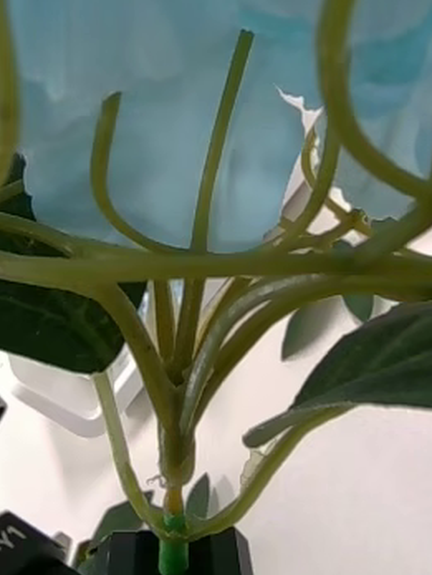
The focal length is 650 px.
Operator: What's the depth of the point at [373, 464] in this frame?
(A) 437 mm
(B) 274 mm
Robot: A
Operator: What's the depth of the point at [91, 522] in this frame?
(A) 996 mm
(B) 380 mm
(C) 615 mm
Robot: C
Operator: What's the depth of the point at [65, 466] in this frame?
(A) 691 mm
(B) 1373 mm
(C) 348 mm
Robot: A
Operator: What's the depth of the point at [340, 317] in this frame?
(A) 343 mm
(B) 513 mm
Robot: B
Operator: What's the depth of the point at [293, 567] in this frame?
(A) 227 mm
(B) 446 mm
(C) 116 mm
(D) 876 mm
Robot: B
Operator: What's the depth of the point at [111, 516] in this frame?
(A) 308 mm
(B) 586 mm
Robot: B
